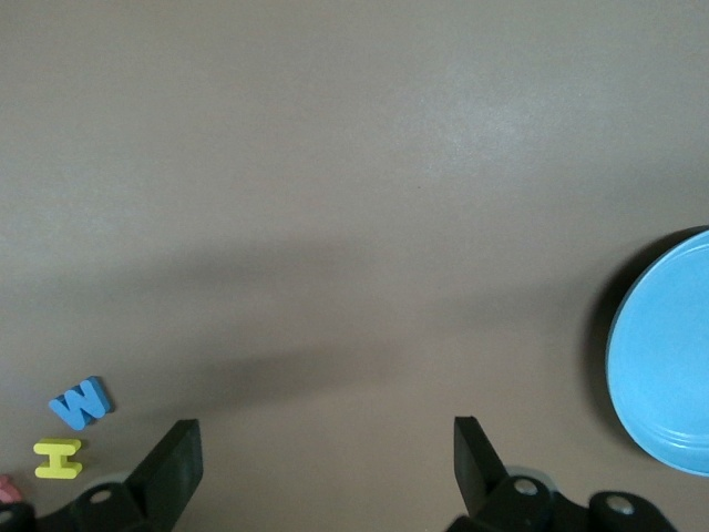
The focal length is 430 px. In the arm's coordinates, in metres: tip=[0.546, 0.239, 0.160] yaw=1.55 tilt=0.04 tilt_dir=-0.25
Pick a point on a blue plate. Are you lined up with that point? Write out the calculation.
Blue plate: at (658, 340)
Going straight down, the gripper lands at: (342, 313)
Error right in the picture ≈ 0.244 m
Error up in the picture ≈ -0.025 m
Picture right, in the arm's axes = (cos(yaw), sin(yaw)) = (cos(1.55), sin(1.55)) = (0.021, 1.000)
Picture up, in the arm's axes = (-sin(yaw), cos(yaw)) = (-1.000, 0.021)
Move = error right × picture right + error up × picture up = 0.244 × (0.021, 1.000) + (-0.025) × (-1.000, 0.021) = (0.030, 0.243) m
New position = tip + move = (0.546, 0.239) + (0.030, 0.243) = (0.576, 0.482) m
Length of the move = √(0.030² + 0.243²) = 0.245 m
Lined up (within 0.02 m)? 0.245 ≥ 0.02, so no
